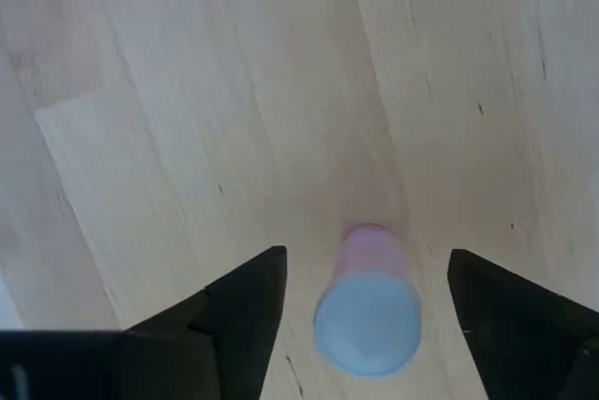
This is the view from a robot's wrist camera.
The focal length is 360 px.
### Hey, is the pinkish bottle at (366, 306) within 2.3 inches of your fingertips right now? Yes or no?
Yes.

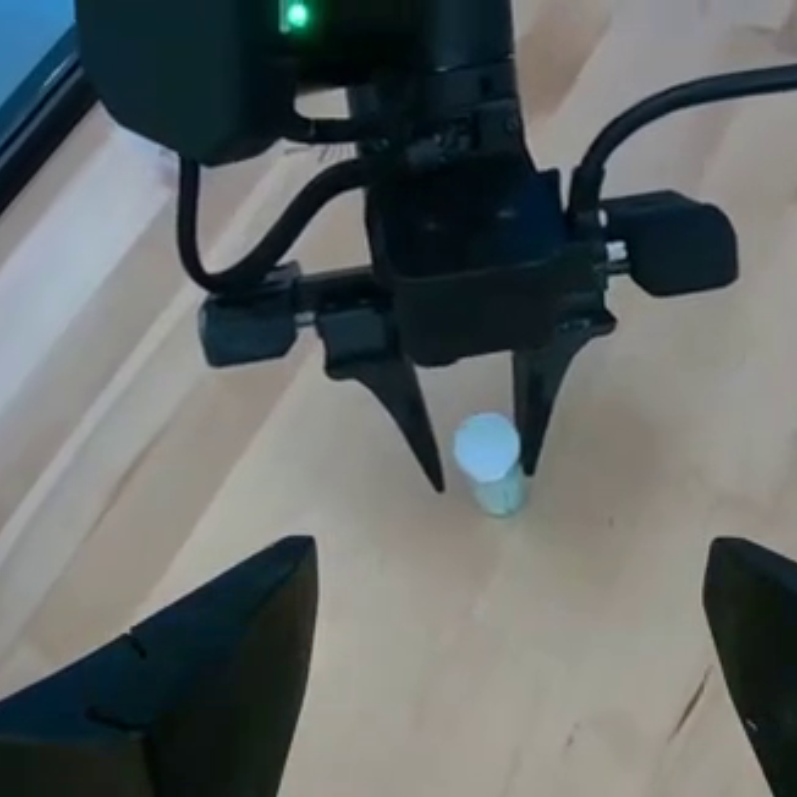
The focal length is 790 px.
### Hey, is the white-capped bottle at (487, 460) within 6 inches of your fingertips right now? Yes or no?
No.

